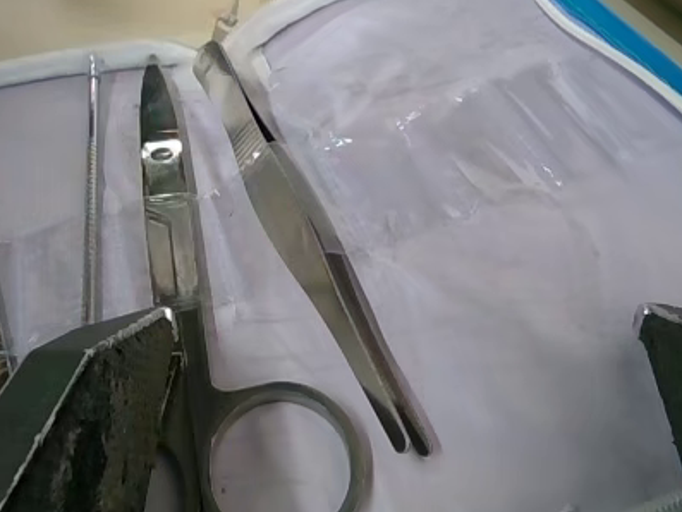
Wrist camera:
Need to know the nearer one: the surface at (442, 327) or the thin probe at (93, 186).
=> The surface at (442, 327)
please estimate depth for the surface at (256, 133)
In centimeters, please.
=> 14 cm
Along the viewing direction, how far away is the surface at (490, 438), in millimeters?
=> 94 mm
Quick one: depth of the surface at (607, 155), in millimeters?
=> 126 mm
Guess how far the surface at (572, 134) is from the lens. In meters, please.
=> 0.13 m
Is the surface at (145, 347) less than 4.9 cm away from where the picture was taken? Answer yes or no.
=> No
